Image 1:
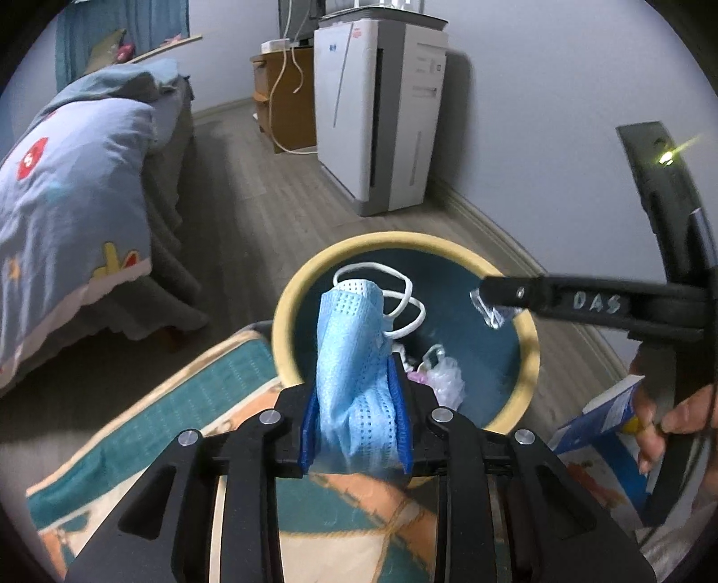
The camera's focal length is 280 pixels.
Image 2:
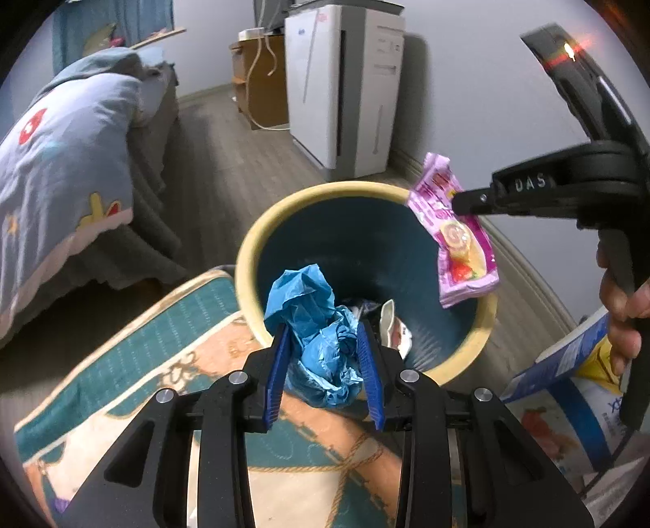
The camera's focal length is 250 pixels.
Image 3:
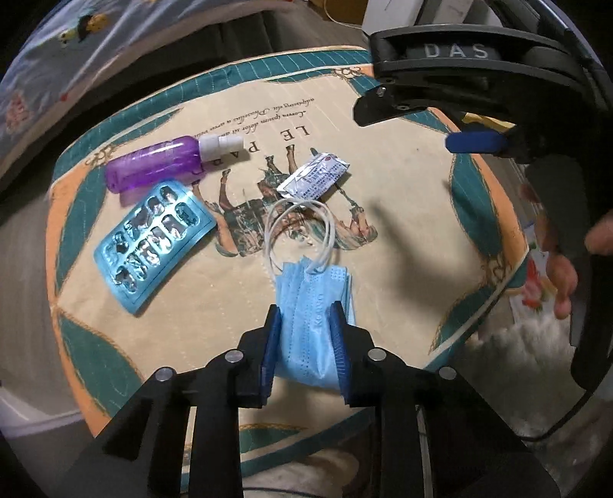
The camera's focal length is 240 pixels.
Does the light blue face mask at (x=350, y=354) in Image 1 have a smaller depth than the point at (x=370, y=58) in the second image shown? yes
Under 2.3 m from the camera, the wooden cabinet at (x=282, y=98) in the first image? yes
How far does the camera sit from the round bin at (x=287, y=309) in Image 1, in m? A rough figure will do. 0.25
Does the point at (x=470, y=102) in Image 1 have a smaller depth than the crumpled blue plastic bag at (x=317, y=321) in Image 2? no
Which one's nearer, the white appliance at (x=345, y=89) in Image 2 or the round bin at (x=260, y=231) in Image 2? round bin
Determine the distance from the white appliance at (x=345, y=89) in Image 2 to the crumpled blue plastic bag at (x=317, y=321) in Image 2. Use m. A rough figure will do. 0.66
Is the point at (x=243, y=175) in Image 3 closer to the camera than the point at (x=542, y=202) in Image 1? yes
